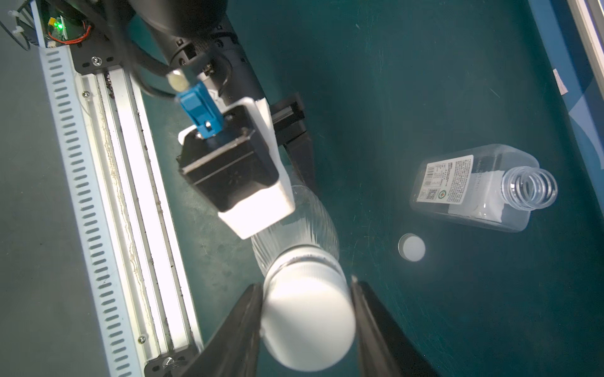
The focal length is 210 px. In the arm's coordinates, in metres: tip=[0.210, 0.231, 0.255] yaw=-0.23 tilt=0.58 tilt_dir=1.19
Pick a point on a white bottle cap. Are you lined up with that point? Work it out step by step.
White bottle cap: pixel (306, 313)
Going straight down, the gripper lands at: (313, 298)
Gap right in the image ≈ -0.005 m
Gap up in the image ≈ -0.001 m
Image right, in the arm's axes = (cos(yaw), sin(yaw)) = (cos(-0.23), sin(-0.23)) = (0.974, -0.228)
Image up, in the arm's axes = (-sin(yaw), cos(yaw)) = (0.228, 0.974)
Move = gap right * image right + gap up * image up = -0.005 * (0.974, -0.228) + (-0.001) * (0.228, 0.974) = (-0.005, 0.000) m
Target = tip + move = (0.210, 0.231) + (-0.005, 0.000) = (0.205, 0.231) m
Distance to move = sqrt((-0.005)^2 + 0.000^2) = 0.005 m
Lined up (within 0.02 m)? 0.005 < 0.02, so yes
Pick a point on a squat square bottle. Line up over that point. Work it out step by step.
Squat square bottle: pixel (473, 189)
Going straight down, the gripper lands at: (313, 298)
Gap right in the image ≈ 0.199 m
Gap up in the image ≈ 0.053 m
Image right, in the arm's axes = (cos(yaw), sin(yaw)) = (cos(-0.23), sin(-0.23)) = (0.974, -0.228)
Image up, in the arm's axes = (-sin(yaw), cos(yaw)) = (0.228, 0.974)
Move = gap right * image right + gap up * image up = 0.199 * (0.974, -0.228) + 0.053 * (0.228, 0.974) = (0.206, 0.006) m
Target = tip + move = (0.210, 0.231) + (0.206, 0.006) = (0.416, 0.237) m
Distance to move = sqrt(0.206^2 + 0.006^2) = 0.206 m
Lined up before moving (within 0.02 m)? 0.206 >= 0.02, so no
